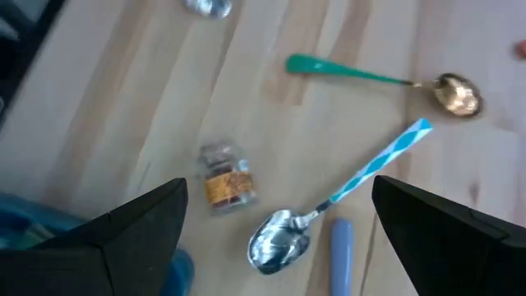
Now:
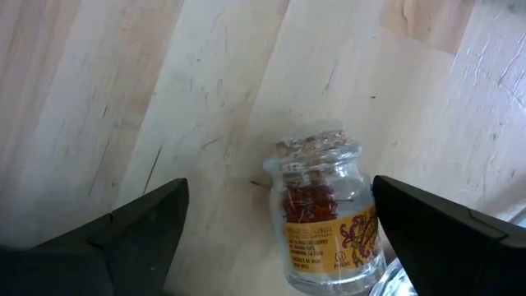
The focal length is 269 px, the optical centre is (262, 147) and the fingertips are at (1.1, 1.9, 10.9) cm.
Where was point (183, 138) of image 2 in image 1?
[162, 157]
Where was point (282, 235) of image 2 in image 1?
[204, 189]
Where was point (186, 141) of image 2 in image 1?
[163, 159]
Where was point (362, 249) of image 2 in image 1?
[237, 188]
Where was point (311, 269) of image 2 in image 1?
[214, 200]
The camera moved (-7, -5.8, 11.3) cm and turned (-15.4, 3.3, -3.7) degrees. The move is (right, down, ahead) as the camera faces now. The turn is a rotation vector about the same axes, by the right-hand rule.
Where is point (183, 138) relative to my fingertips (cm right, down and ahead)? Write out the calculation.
Same point in image 1: (162, 157)
Lens distortion: small
Without the rotation = (162, 157) rotated by (15.4, -3.3, 3.7) degrees = (142, 75)
Parallax in y = 75 - 138 = -63 px
Pixels from centre = 75 - 147 = -72 px
Depth = (focal length × move down - pixels from centre × move ahead) / parallax = (269 × (-5.8) - (-72) × 11.3) / (-63) = (-1560.2 - (-813.6)) / (-63) = -746.6 / (-63) = 11.9 cm
Right of the camera = (x - centre x) × depth / focal length = (183 - 262) × 11.9 / 269 = -3.5 cm
Down from the camera = (y - centre y) × depth / focal length = (138 - 147) × 11.9 / 269 = -0.4 cm
From the fingertips = (right, down, depth) - fingertips = (-3.5, -0.4, 11.9) - (1.1, 1.9, 10.9) = (-4.6, -2.3, 1.0) cm
Would closing now pinch that exact spot? no
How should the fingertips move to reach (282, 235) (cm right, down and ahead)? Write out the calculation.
Same point in image 1: (204, 189)
Lens distortion: small
Without the rotation = (204, 189) rotated by (15.4, -3.3, 3.7) degrees = (187, 112)
Parallax in y = 112 - 235 = -123 px
Pixels from centre = 112 - 147 = -35 px
Depth = (focal length × move down - pixels from centre × move ahead) / parallax = (269 × (-5.8) - (-35) × 11.3) / (-123) = (-1560.2 - (-395.5)) / (-123) = -1164.7 / (-123) = 9.5 cm
Right of the camera = (x - centre x) × depth / focal length = (282 - 262) × 9.5 / 269 = 0.7 cm
Down from the camera = (y - centre y) × depth / focal length = (235 - 147) × 9.5 / 269 = 3.1 cm
From the fingertips = (right, down, depth) - fingertips = (0.7, 3.1, 9.5) - (1.1, 1.9, 10.9) = (-0.4, 1.2, -1.4) cm
Would closing now pinch that exact spot? yes
